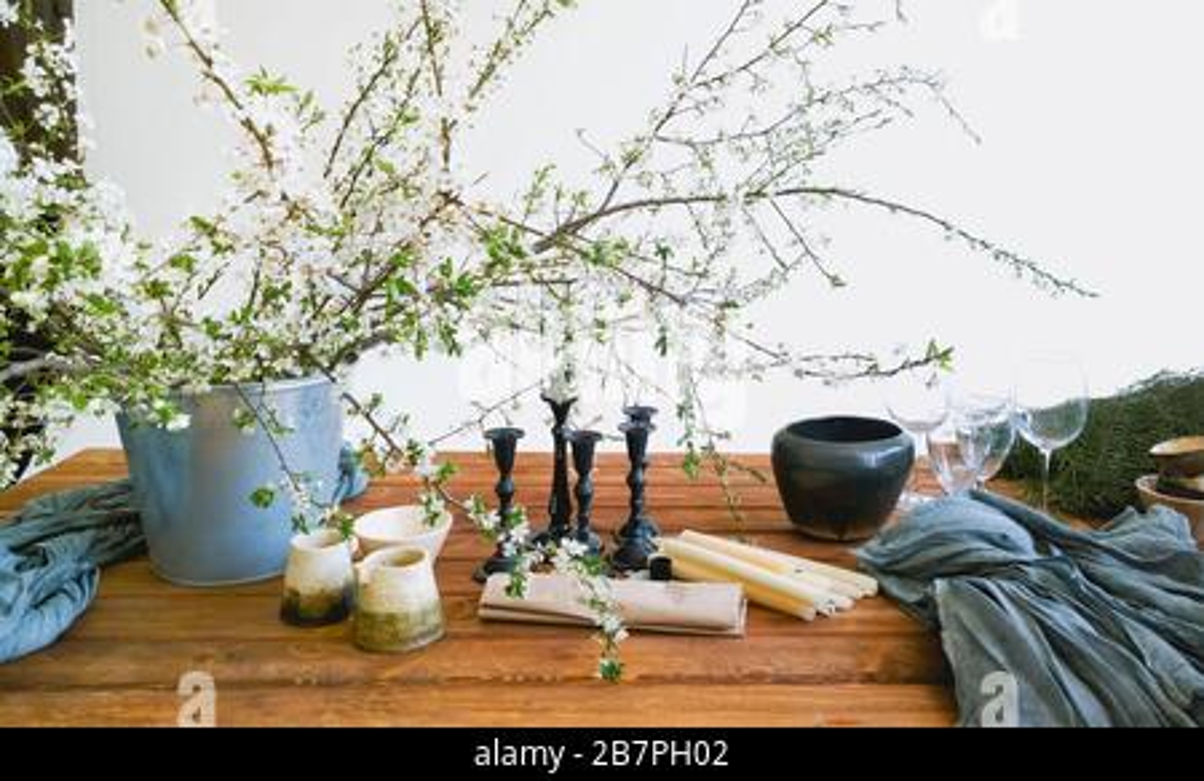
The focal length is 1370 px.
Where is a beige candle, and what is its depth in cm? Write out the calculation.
Pixel: (806, 565)
Edges: (686, 533), (876, 587)
Size in pixels = √((876 - 686)² + (587 - 533)²) = 198 px
True size ≈ 22.4 cm
Depth = focal length × true size / size in pixels = 1370 × 22.4 / 198 = 155.0 cm
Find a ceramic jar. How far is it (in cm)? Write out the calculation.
Pixel: (841, 474)
Edges: (779, 485), (913, 461)
Size in pixels = √((913 - 779)² + (485 - 461)²) = 136 px
True size ≈ 16.6 cm
Depth = focal length × true size / size in pixels = 1370 × 16.6 / 136 = 167.2 cm
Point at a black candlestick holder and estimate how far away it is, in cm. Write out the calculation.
Pixel: (504, 493)
Edges: (488, 579), (507, 429)
Size in pixels = √((507 - 488)² + (579 - 429)²) = 151 px
True size ≈ 17.9 cm
Depth = focal length × true size / size in pixels = 1370 × 17.9 / 151 = 162.4 cm
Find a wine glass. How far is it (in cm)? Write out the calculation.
Pixel: (1050, 407)
Edges: (1047, 512), (1052, 354)
Size in pixels = √((1052 - 1047)² + (512 - 354)²) = 158 px
True size ≈ 19.9 cm
Depth = focal length × true size / size in pixels = 1370 × 19.9 / 158 = 172.6 cm
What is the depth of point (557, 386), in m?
1.64
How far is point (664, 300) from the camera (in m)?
1.55
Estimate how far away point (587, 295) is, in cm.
159.1
